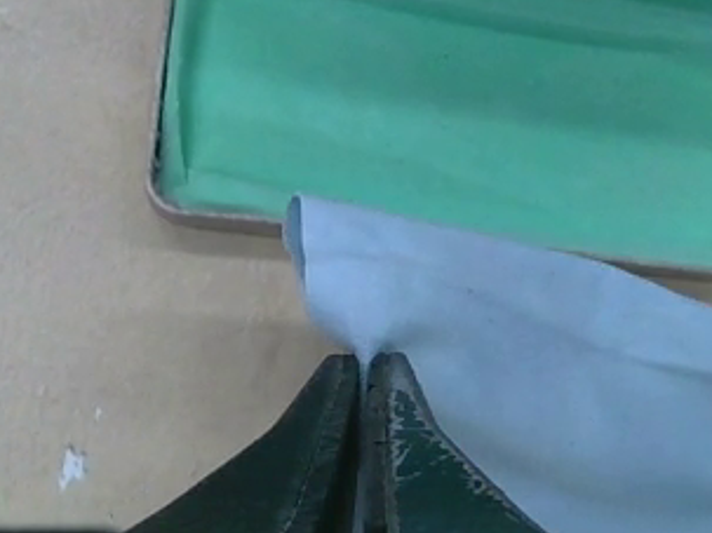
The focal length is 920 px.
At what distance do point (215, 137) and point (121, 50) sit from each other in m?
0.029

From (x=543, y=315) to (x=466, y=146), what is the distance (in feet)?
0.234

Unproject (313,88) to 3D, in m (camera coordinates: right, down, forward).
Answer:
(-0.010, -0.043, 0.220)

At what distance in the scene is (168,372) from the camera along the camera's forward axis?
0.210 m

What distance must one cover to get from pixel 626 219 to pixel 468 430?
0.101m

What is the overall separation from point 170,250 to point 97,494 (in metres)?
0.055

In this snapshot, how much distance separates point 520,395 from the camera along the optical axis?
16.5 centimetres

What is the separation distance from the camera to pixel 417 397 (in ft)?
0.395

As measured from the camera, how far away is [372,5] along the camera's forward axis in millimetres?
224

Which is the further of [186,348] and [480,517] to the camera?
[186,348]

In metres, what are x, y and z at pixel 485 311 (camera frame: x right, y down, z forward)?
(0.023, 0.008, 0.163)

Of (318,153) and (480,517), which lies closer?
(480,517)

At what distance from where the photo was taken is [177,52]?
20.4cm

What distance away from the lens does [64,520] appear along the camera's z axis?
20.3cm

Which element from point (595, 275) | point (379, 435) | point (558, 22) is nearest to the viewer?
point (379, 435)

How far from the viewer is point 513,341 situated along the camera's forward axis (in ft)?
0.544

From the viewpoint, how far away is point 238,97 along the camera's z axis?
215 millimetres

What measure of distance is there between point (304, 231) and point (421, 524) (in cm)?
7.8

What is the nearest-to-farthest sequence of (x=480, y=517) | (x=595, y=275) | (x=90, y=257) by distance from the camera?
(x=480, y=517) → (x=595, y=275) → (x=90, y=257)

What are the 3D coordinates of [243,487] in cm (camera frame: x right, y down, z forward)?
(-1.1, 2.1, 9.1)

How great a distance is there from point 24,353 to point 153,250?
35 millimetres

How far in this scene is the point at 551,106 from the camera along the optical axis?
0.771 feet

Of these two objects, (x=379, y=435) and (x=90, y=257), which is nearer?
(x=379, y=435)
